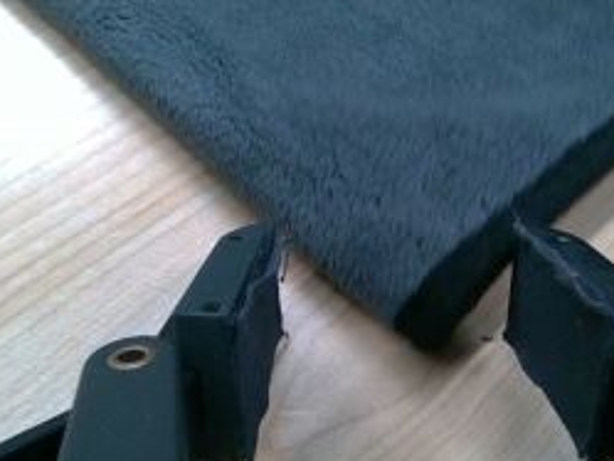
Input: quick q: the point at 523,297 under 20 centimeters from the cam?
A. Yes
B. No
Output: A. Yes
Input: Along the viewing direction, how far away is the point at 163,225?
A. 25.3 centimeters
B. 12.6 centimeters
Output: B. 12.6 centimeters
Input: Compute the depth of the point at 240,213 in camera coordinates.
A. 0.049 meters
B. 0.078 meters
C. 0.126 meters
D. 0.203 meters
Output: C. 0.126 meters
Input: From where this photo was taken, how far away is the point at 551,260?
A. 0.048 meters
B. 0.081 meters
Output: B. 0.081 meters
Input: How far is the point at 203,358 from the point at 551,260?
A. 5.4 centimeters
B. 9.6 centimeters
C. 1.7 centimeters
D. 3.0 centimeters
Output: A. 5.4 centimeters
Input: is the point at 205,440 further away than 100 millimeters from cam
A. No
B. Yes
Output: A. No
